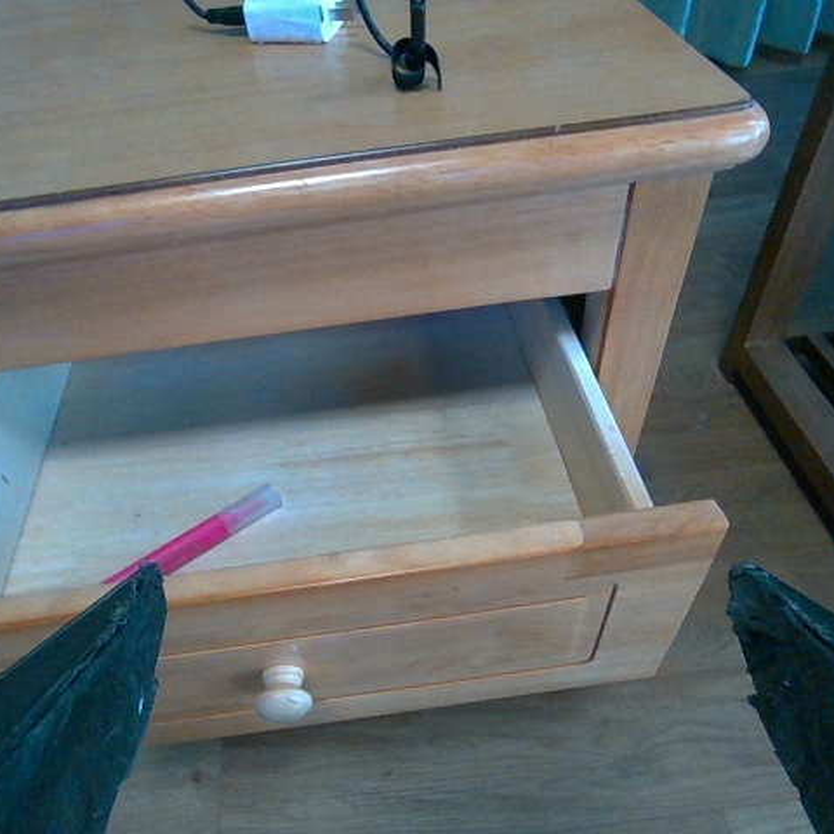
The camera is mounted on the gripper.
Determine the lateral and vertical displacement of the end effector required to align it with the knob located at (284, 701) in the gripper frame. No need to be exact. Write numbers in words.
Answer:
left: forty-eight millimetres; down: one hundred seventy-eight millimetres
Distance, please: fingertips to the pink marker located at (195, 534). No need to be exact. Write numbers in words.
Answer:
three hundred fifteen millimetres
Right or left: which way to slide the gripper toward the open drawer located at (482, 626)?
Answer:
right
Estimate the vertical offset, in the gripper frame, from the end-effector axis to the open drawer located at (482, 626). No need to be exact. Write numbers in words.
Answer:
down: one hundred fifty-four millimetres
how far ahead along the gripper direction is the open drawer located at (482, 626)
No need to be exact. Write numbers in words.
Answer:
one hundred thirty-nine millimetres
